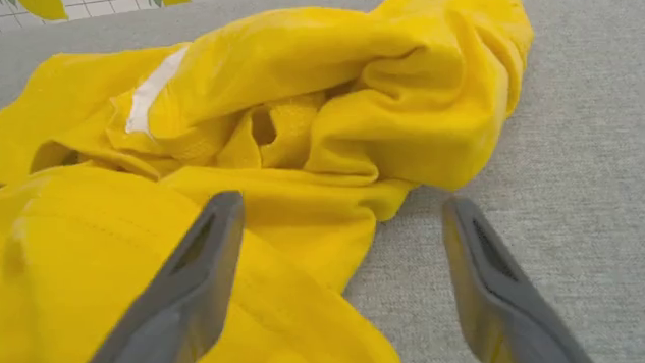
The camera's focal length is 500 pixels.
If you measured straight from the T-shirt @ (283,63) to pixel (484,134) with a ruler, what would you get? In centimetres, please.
6.3

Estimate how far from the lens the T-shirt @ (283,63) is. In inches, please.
5.8

